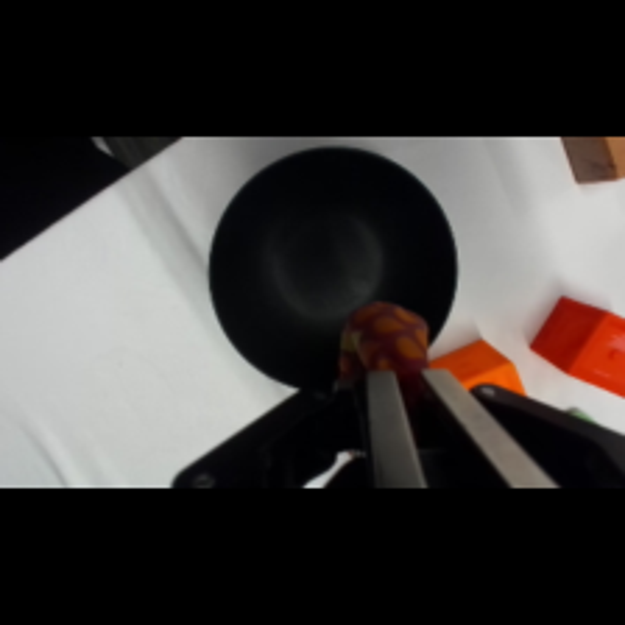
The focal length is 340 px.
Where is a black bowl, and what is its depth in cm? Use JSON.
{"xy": [316, 238], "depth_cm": 28.9}
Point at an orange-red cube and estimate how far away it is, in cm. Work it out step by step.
Position in the image: (584, 341)
Edge pixels: (576, 374), (602, 309)
Size in the image = √((602 - 576)² + (374 - 309)²) = 70 px
True size ≈ 5.3 cm
Distance from the camera = focal length · true size / size in the image = 340 · 5.3 / 70 = 25.7 cm
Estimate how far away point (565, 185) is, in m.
0.27
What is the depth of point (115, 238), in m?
0.30
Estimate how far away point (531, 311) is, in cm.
30.1
